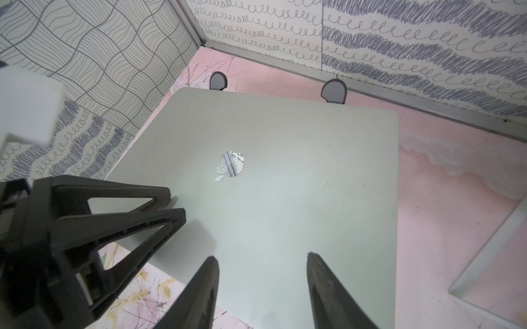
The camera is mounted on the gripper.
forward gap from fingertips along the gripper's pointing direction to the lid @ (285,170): 0.098 m
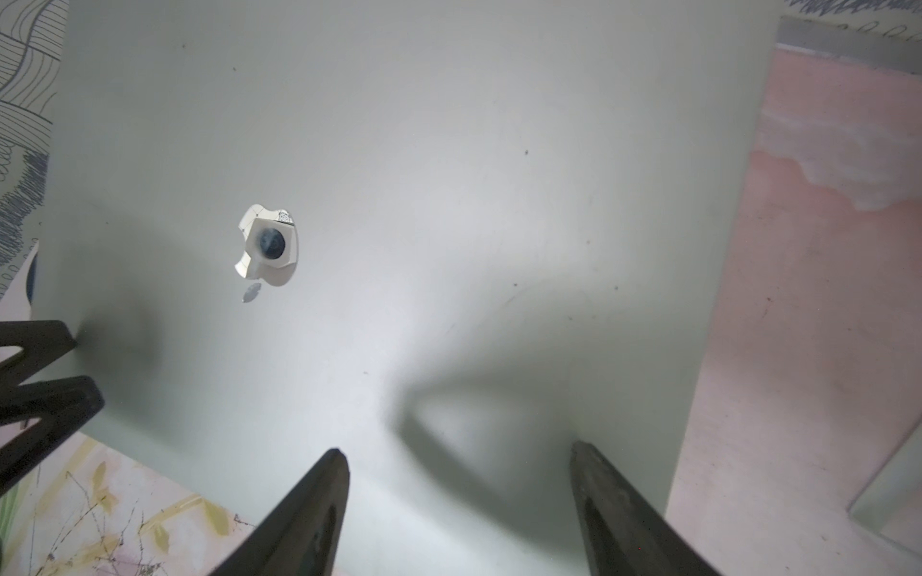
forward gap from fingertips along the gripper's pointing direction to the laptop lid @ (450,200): 0.046 m
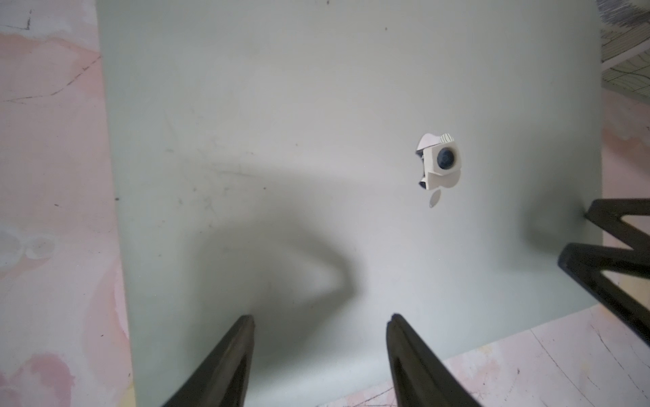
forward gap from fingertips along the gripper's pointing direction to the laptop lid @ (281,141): 0.040 m
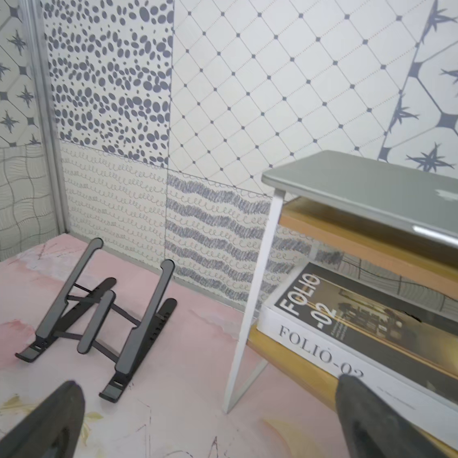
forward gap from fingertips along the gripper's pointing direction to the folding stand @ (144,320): 0.317 m
